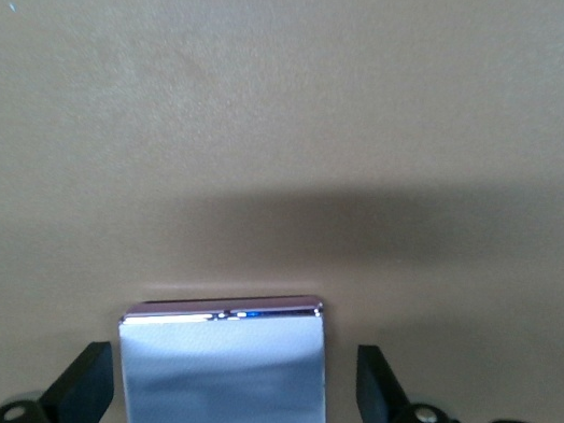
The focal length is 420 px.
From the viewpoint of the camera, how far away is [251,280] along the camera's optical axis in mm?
164

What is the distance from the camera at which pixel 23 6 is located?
5.89 inches

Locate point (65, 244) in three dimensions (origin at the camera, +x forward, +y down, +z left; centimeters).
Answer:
(16.2, 1.3, 8.6)

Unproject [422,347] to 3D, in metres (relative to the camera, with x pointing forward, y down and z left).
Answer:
(0.167, 0.054, -0.055)

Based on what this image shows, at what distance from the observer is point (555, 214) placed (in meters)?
0.159

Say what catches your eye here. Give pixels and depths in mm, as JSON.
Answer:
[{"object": "pale-lavender phone", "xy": [223, 376], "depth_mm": 155}]

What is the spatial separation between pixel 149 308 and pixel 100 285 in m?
0.023

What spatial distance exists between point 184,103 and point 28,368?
127 millimetres

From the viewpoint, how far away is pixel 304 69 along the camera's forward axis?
15.3 cm

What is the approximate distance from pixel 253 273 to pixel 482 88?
0.110 metres

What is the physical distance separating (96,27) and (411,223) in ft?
0.458

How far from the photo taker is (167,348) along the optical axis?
15.2 centimetres

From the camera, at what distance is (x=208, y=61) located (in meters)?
0.152

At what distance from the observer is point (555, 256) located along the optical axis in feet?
0.530

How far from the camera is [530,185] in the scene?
15.8 centimetres
